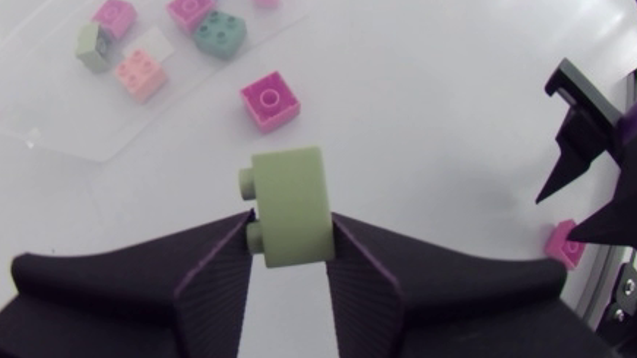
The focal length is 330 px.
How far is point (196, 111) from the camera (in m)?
0.249
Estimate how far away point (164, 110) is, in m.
0.250
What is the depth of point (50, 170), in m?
0.234
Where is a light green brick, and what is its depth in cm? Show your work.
Pixel: (291, 203)
Endpoints: (278, 150), (294, 265)
Apparent size = sqrt((294 - 278)^2 + (265 - 150)^2) = 116 px
Actual size: about 3.3 cm
Depth = focal length * actual size / apparent size = 330 * 3.3 / 116 = 9.4 cm
